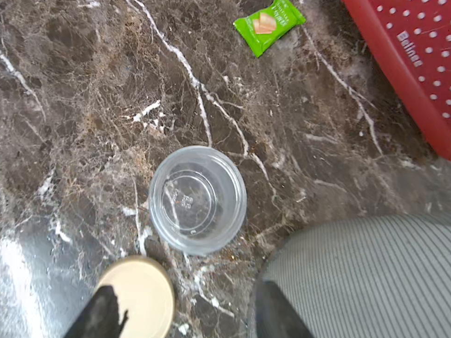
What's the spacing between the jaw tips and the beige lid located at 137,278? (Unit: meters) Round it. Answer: From the fingertips, the distance to the beige lid located at 137,278 comes to 0.24 meters.
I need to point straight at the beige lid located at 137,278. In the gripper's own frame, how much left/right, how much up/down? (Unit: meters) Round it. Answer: To line the gripper up with the beige lid located at 137,278 in its own frame, it should move 0.05 meters left and 0.18 meters down.
